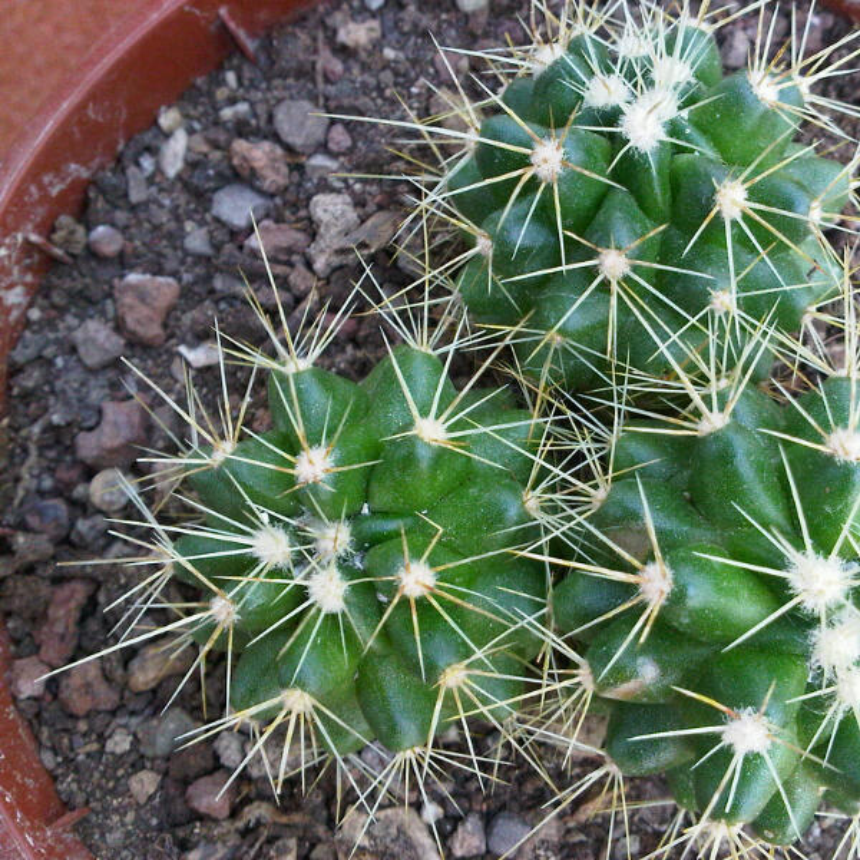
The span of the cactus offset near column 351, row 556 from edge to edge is 4 cm.
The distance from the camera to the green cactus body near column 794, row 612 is 11 cm.
